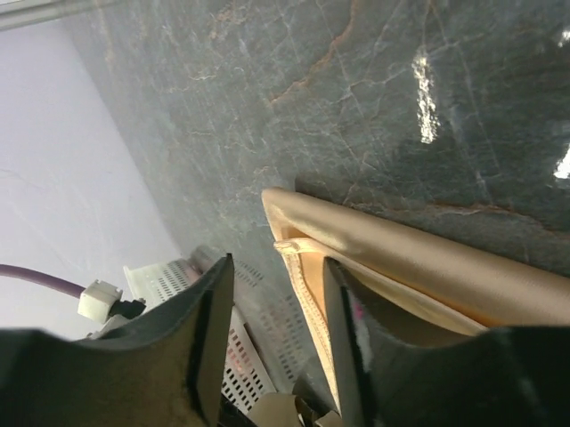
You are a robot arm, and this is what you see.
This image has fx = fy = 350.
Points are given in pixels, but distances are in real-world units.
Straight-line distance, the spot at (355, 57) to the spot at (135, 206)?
Approximately 72.1 cm.
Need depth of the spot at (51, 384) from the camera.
Around 3.8 cm.
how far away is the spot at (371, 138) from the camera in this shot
10.3 cm from the camera.
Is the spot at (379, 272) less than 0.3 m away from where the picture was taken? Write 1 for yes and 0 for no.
1
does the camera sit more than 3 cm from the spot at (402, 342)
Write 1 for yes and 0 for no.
1
